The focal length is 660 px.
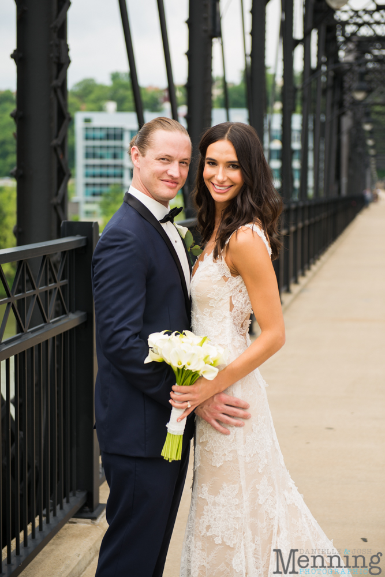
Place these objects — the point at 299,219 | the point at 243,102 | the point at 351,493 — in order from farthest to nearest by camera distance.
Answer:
the point at 243,102 > the point at 299,219 > the point at 351,493

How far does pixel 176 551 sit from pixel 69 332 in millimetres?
1191

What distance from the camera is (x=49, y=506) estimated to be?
2.88 meters

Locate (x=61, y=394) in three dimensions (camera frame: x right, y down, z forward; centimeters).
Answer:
(-59, 48, 297)

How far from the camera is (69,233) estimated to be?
10.2 feet

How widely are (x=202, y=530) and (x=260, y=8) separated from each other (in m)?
8.11

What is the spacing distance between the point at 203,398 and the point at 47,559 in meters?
1.33

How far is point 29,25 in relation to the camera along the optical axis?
11.2 feet

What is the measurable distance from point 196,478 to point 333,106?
26.9 m

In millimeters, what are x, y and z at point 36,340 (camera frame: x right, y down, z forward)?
(-613, 203, 2584)

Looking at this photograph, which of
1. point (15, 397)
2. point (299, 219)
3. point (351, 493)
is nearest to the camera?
point (15, 397)

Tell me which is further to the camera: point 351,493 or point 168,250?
point 351,493

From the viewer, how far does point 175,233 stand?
7.35 feet

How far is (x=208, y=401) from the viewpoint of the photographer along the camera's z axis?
86.7 inches

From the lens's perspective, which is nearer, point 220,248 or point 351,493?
point 220,248

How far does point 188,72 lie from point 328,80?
19430 mm

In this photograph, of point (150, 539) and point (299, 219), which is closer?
point (150, 539)

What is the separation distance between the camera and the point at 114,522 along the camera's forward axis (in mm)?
2145

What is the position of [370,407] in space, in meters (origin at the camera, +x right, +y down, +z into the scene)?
(1.44, 0.96, 5.30)

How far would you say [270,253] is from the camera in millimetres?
2221

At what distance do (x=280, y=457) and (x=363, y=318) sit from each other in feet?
22.9

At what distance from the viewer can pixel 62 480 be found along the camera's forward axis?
3.03 m

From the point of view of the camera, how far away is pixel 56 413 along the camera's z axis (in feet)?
9.50
